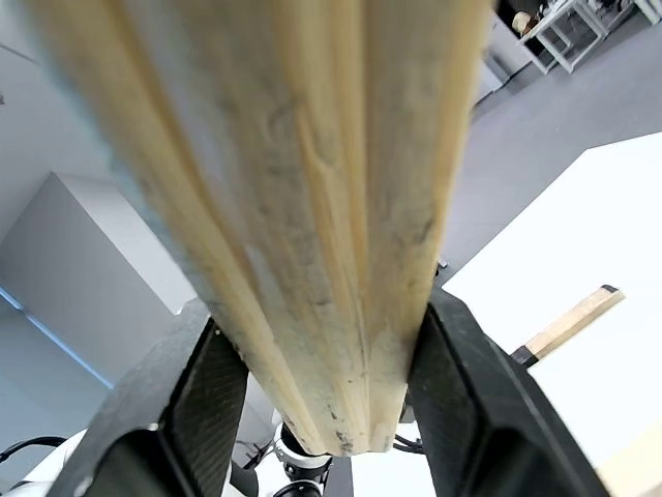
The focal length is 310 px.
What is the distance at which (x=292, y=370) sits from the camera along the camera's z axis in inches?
2.95

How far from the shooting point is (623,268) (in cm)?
37.3

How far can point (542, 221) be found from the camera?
1.960 ft

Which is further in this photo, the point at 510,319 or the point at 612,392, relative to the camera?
the point at 510,319

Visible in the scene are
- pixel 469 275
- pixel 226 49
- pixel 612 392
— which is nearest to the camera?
pixel 226 49

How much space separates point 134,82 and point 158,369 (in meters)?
0.05

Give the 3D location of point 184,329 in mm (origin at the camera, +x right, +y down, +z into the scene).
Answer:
(-30, 13, 66)

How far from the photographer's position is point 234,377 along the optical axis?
0.249 feet

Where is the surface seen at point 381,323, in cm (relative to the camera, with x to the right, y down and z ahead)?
(1.1, 1.2, 6.5)

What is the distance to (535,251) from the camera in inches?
21.50

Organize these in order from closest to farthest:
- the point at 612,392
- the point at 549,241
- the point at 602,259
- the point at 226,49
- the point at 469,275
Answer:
1. the point at 226,49
2. the point at 612,392
3. the point at 602,259
4. the point at 549,241
5. the point at 469,275

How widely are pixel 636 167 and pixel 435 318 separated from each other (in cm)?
64.1

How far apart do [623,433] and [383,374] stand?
0.30 m

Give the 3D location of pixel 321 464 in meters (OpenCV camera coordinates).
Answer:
(-0.008, 0.210, 0.337)

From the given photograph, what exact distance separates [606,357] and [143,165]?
0.42 metres

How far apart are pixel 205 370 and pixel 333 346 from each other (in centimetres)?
2.6

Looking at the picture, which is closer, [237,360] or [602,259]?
[237,360]

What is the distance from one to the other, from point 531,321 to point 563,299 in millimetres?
48

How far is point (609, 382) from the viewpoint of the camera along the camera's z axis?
11.49 inches

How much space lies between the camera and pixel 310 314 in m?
0.06

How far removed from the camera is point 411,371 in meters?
0.08

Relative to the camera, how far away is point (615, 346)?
31.4 cm

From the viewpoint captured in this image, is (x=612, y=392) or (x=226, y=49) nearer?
(x=226, y=49)
